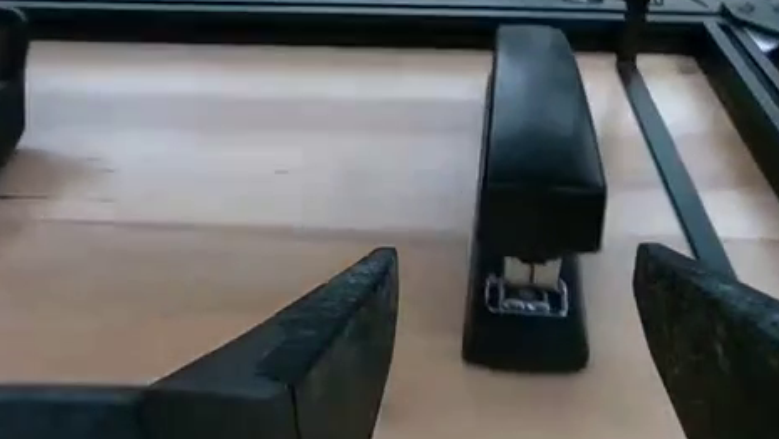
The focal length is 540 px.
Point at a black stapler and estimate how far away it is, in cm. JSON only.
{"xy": [533, 195], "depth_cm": 14.0}
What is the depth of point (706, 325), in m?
0.080
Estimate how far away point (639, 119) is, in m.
0.260
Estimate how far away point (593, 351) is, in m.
0.165
